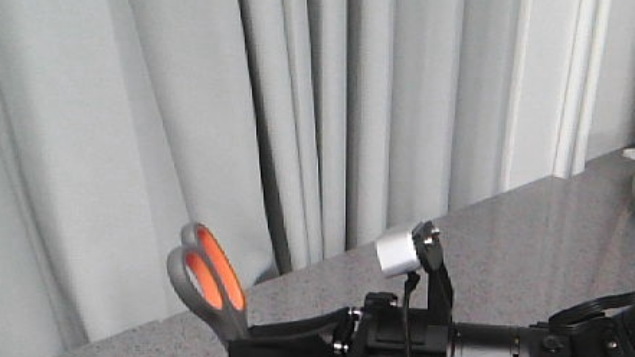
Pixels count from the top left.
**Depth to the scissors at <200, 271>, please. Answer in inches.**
16.2 inches

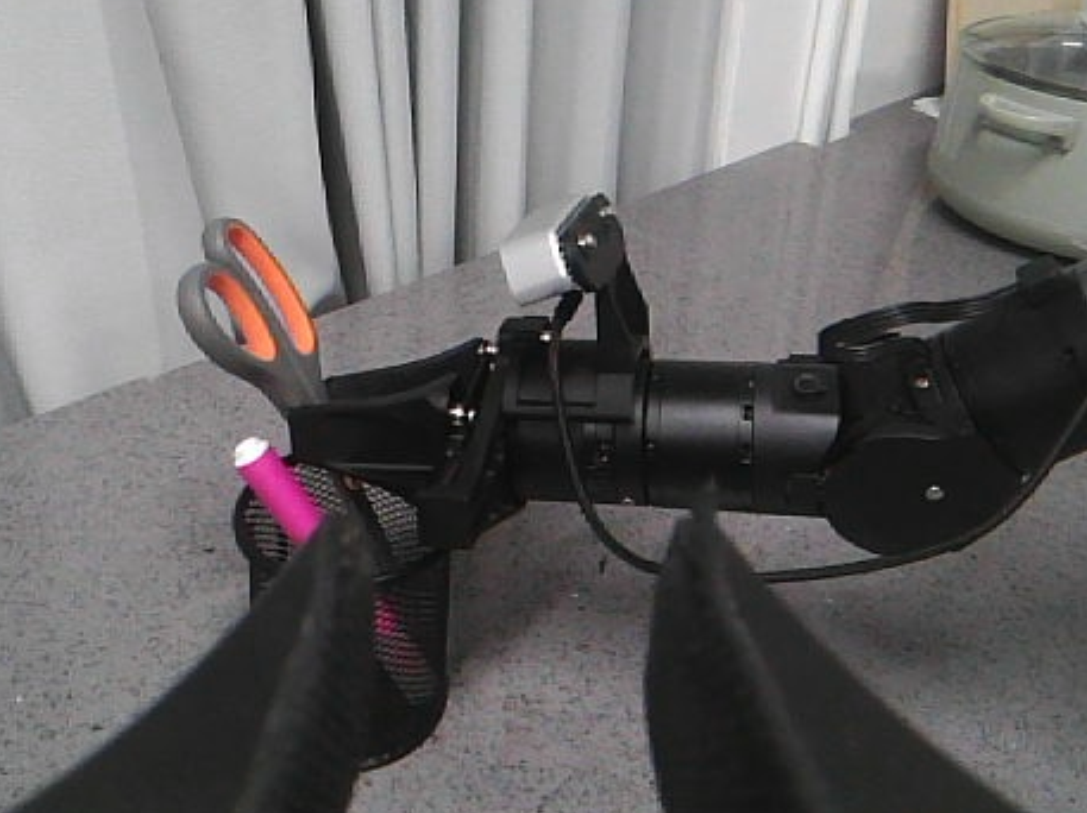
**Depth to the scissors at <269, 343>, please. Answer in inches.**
17.3 inches

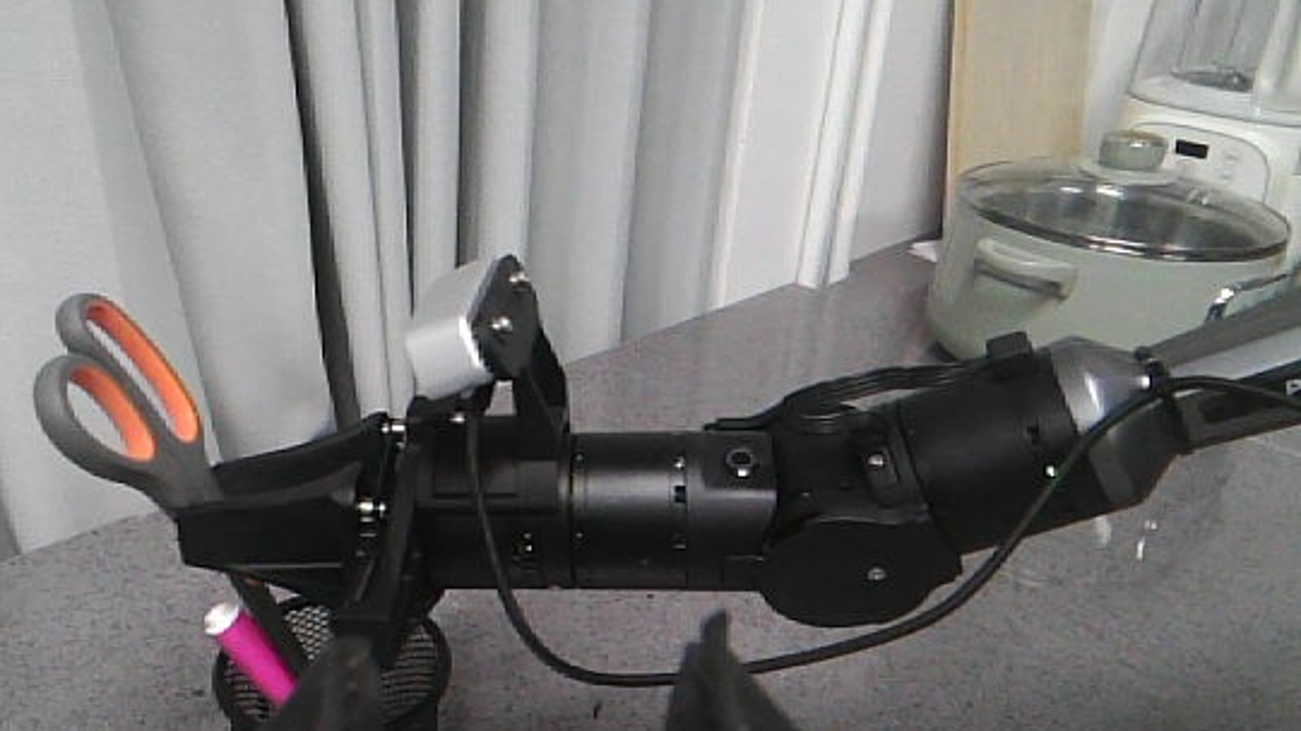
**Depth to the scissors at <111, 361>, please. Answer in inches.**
15.1 inches

